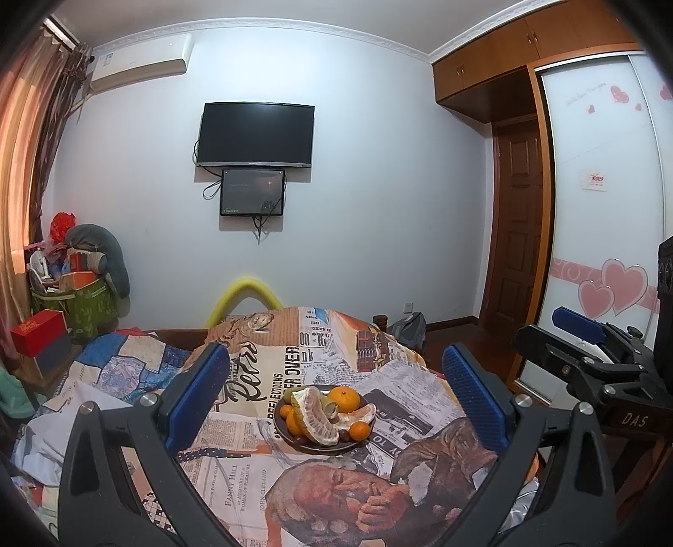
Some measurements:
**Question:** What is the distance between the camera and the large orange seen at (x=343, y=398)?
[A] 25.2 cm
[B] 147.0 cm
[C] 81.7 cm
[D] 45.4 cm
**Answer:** [D] 45.4 cm

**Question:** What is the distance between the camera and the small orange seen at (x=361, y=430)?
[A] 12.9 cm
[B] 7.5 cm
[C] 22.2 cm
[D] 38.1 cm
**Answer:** [D] 38.1 cm

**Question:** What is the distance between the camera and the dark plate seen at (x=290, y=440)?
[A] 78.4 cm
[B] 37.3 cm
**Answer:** [B] 37.3 cm

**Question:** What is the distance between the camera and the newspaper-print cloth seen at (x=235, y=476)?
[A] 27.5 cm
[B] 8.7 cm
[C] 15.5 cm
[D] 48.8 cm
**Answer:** [A] 27.5 cm

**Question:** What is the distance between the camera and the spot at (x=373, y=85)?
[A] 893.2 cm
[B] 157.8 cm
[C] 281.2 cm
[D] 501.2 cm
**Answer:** [B] 157.8 cm

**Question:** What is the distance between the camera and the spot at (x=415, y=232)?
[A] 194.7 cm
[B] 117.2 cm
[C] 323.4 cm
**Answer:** [A] 194.7 cm

